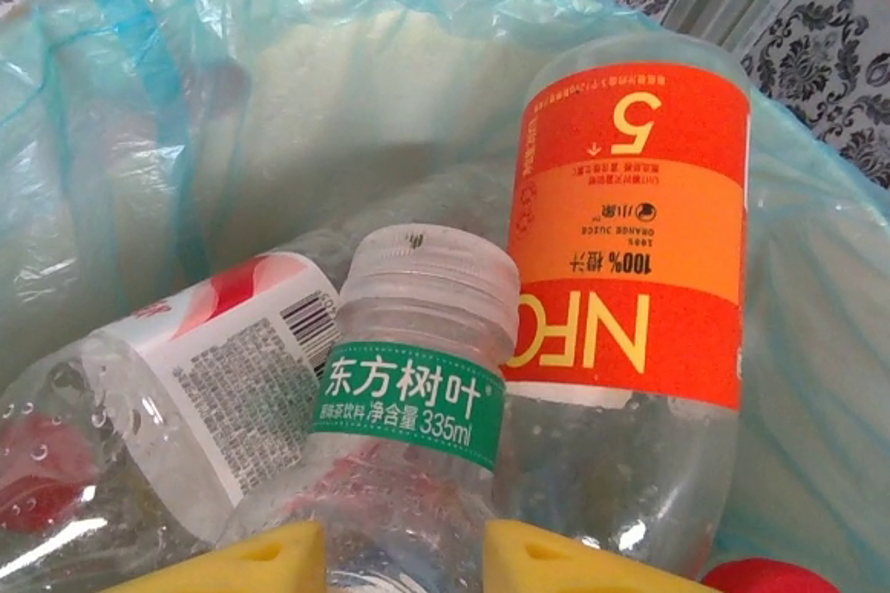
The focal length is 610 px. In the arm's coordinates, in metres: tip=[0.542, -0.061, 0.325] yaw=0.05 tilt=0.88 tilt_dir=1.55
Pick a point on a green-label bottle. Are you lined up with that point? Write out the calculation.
Green-label bottle: at (403, 394)
Going straight down, the gripper lands at: (402, 552)
Error right in the picture ≈ 0.000 m
Error up in the picture ≈ 0.027 m
Picture right, in the arm's axes = (cos(yaw), sin(yaw)) = (cos(0.05), sin(0.05)) = (0.999, 0.050)
Picture up, in the arm's axes = (-sin(yaw), cos(yaw)) = (-0.050, 0.999)
Move = error right × picture right + error up × picture up = 0.000 × (0.999, 0.050) + 0.027 × (-0.050, 0.999) = (-0.001, 0.027) m
Target = tip + move = (0.542, -0.061) + (-0.001, 0.027) = (0.541, -0.034) m
Length of the move = √((-0.001)² + 0.027²) = 0.027 m
Lined up (within 0.02 m)? 0.027 ≥ 0.02, so no
